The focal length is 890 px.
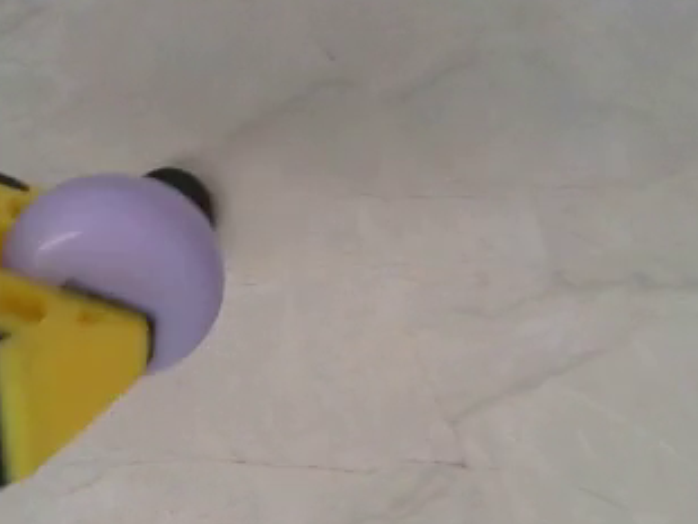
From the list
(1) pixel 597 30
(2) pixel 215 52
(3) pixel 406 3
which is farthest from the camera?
(2) pixel 215 52

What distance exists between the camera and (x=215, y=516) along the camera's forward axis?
1.226ft

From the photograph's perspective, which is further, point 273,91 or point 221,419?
point 273,91

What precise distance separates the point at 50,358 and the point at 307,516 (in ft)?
0.721

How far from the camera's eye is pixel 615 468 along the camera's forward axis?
12.93 inches

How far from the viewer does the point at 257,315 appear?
0.397m

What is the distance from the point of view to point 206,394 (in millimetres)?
394

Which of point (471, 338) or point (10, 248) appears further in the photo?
point (471, 338)

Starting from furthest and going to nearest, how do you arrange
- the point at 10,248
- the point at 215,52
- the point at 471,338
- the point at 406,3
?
the point at 215,52 → the point at 406,3 → the point at 471,338 → the point at 10,248

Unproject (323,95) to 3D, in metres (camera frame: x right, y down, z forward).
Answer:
(-0.013, -0.077, 0.421)

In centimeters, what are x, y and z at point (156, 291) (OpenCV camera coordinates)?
(-4.1, 0.6, 18.4)

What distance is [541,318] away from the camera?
0.355 meters

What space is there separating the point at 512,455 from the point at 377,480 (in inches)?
2.15

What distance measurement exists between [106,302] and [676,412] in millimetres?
228

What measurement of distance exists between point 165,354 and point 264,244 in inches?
8.51

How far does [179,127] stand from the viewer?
445mm

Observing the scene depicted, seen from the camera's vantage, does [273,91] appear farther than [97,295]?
Yes

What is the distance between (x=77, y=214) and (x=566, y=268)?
0.751 feet

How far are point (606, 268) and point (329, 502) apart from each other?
14.4cm

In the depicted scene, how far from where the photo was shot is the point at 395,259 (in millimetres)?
383

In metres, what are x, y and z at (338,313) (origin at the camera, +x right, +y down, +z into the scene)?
(-0.005, 0.023, 0.384)

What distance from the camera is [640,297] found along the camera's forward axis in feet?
1.131

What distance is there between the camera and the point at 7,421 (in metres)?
0.161
